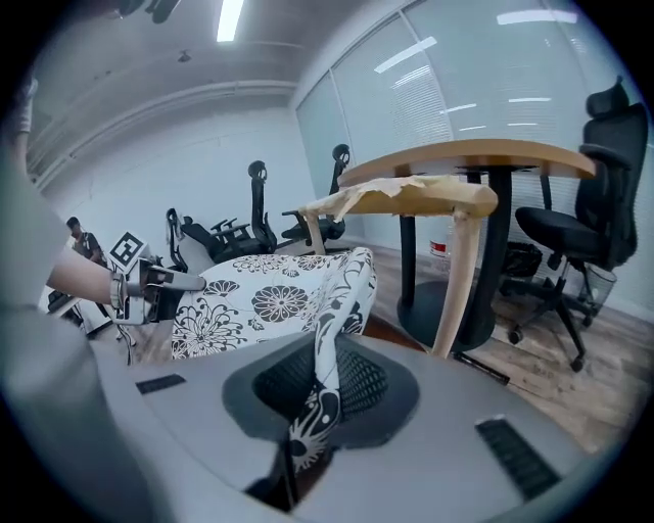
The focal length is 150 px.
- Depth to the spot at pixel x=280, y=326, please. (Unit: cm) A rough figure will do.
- 22 centimeters
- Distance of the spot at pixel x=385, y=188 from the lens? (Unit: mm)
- 209 millimeters
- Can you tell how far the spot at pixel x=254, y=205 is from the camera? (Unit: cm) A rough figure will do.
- 123 centimeters
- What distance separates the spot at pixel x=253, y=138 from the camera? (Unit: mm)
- 2025 millimeters
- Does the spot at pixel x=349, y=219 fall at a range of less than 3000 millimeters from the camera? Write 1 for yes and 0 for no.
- 1
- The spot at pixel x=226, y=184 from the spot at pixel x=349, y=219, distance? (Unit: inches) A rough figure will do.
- 79 inches
